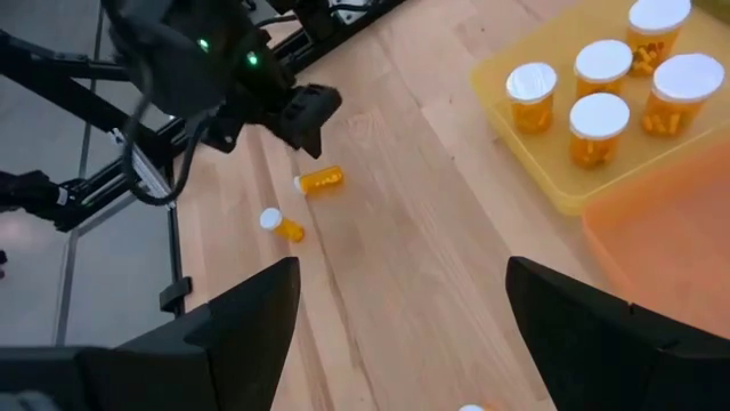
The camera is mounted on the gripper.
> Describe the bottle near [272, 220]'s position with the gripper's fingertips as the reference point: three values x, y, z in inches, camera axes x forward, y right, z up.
(12.7, -4.8, 0.1)
